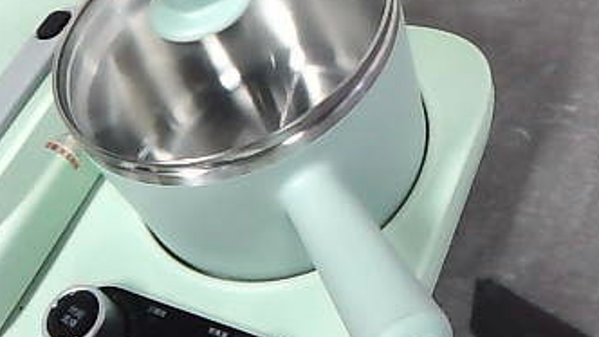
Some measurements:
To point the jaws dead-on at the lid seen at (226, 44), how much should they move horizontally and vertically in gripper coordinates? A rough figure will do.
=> Move the gripper 1 centimeter to the right and 2 centimeters down.
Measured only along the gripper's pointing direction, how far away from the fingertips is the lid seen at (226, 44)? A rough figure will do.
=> 21 centimeters in the pointing direction.
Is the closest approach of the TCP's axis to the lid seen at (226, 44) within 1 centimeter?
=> No
